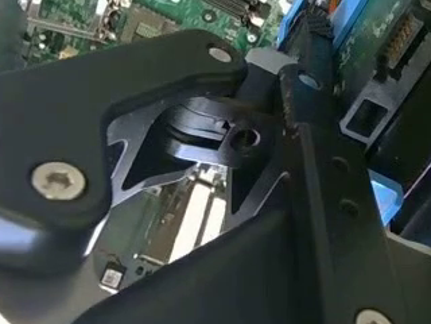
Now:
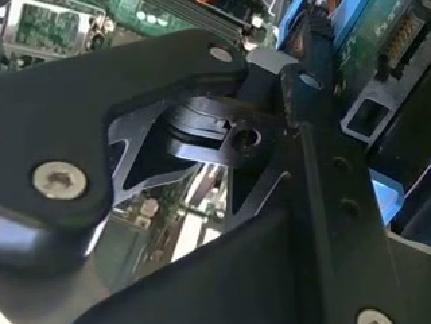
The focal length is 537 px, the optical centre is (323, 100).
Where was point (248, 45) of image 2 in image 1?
[254, 19]
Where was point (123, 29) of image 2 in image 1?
[138, 5]
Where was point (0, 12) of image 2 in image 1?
out of view
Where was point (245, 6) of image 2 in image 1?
out of view
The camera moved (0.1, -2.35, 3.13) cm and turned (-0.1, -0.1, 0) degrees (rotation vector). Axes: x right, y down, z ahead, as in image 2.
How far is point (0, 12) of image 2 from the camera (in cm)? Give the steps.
Same point in image 1: out of view, so can't triangulate
Depth: about 36.6 cm
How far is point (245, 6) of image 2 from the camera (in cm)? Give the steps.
Same point in image 1: out of view, so can't triangulate
Depth: about 37.6 cm
